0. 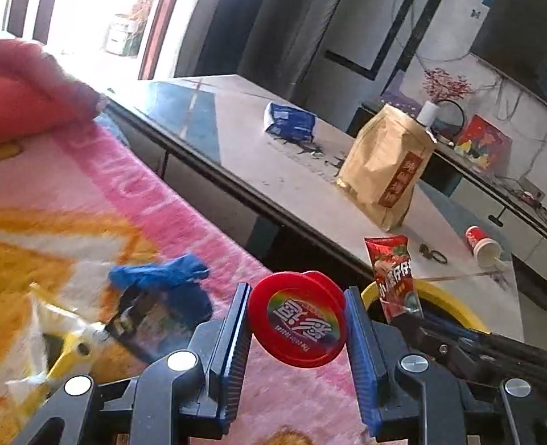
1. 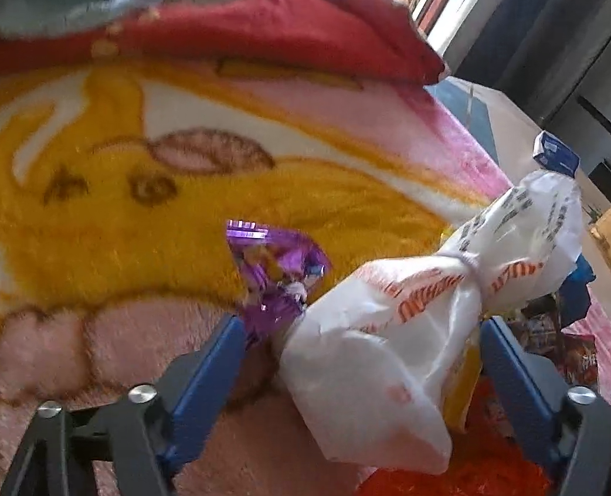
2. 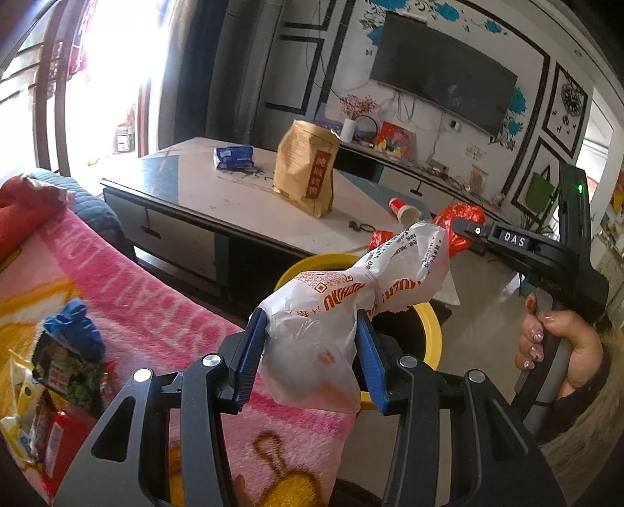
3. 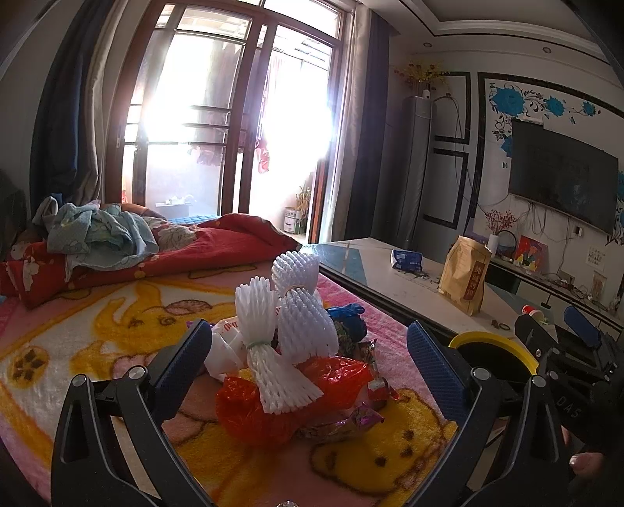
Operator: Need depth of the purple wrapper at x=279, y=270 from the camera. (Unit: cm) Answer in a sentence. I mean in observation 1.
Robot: The z-distance from the camera to the purple wrapper at x=279, y=270 is 15.7 centimetres.
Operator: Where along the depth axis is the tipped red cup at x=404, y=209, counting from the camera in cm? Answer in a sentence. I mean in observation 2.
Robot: The photo places the tipped red cup at x=404, y=209 at a depth of 76.9 centimetres.
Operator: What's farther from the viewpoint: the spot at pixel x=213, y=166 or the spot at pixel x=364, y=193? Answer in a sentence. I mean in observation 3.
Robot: Of the spot at pixel x=213, y=166 and the spot at pixel x=364, y=193, the camera is farther from the spot at pixel x=364, y=193.
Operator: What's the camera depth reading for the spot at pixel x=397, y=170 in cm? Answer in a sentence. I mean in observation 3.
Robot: Along the camera's viewing axis, the spot at pixel x=397, y=170 is 216.8 centimetres out.
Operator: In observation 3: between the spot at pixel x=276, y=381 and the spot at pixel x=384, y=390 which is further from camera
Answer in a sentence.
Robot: Of the spot at pixel x=276, y=381 and the spot at pixel x=384, y=390, the camera is farther from the spot at pixel x=384, y=390.
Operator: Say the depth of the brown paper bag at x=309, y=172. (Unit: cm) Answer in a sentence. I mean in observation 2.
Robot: The brown paper bag at x=309, y=172 lies at roughly 62.1 centimetres from the camera.
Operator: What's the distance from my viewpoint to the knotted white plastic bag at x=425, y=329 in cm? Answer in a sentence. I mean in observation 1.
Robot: The camera is separated from the knotted white plastic bag at x=425, y=329 by 11.1 centimetres.
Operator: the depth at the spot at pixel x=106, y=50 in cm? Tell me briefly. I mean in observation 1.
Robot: The depth of the spot at pixel x=106, y=50 is 24.3 centimetres.
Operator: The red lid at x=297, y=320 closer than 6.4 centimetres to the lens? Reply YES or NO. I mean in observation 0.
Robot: NO
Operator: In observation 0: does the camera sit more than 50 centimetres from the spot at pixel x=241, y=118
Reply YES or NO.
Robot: YES
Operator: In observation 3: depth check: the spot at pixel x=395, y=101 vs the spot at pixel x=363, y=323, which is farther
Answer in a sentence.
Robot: Comparing how far the spot at pixel x=395, y=101 and the spot at pixel x=363, y=323 are from the camera, the farther is the spot at pixel x=395, y=101.
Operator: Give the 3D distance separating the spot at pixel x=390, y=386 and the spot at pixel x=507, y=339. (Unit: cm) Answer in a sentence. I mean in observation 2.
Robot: Going straight from the spot at pixel x=390, y=386 to the spot at pixel x=507, y=339 covers 176.5 centimetres.
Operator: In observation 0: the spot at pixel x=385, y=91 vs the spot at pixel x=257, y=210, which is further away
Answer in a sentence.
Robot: Checking the spot at pixel x=385, y=91 against the spot at pixel x=257, y=210, the farther from the camera turns out to be the spot at pixel x=385, y=91.
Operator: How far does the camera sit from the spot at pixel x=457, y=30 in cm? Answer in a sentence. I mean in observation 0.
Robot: The spot at pixel x=457, y=30 has a depth from the camera of 177.3 centimetres.
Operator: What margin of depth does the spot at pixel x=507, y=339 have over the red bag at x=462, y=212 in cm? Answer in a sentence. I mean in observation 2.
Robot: The depth of the spot at pixel x=507, y=339 exceeds that of the red bag at x=462, y=212 by 91.1 centimetres.
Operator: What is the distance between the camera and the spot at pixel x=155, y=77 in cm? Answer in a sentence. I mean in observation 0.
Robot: The spot at pixel x=155, y=77 lies at roughly 179.8 centimetres from the camera.
